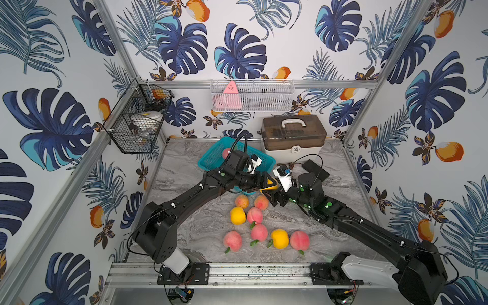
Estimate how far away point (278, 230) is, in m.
0.817
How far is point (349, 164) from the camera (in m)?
1.148
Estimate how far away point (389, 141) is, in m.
0.892
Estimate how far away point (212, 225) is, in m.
0.891
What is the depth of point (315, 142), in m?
1.023
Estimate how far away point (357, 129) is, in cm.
114.9
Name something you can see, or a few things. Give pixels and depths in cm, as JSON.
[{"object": "brown lidded storage box", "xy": [293, 138], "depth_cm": 96.3}, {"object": "black phone", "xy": [310, 165], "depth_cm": 109.0}, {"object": "yellow peach", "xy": [238, 216], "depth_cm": 85.8}, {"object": "pink peach", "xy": [259, 232], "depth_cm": 80.6}, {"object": "yellow peach front", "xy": [280, 238], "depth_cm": 80.2}, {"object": "pink peach", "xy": [300, 241], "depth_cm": 78.0}]
